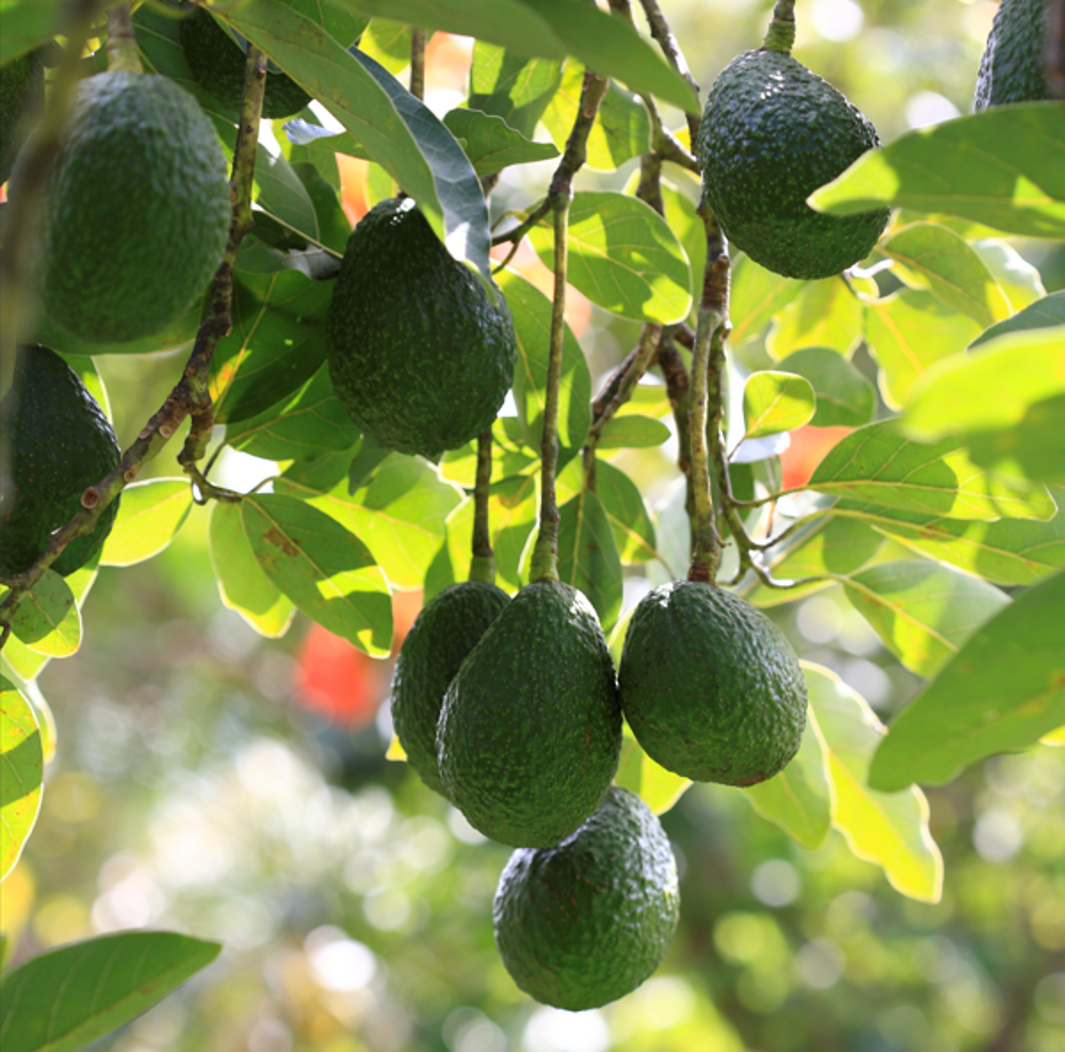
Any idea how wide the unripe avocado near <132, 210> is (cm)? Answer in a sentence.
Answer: To grasp the unripe avocado near <132, 210>, the gripper must open about 6.7 centimetres.
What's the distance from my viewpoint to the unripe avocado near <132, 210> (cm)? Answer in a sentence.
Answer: Relative to the camera, the unripe avocado near <132, 210> sits at a depth of 57.4 centimetres.
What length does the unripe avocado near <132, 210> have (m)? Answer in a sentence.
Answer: A ruler laid along the unripe avocado near <132, 210> would read about 0.098 metres.
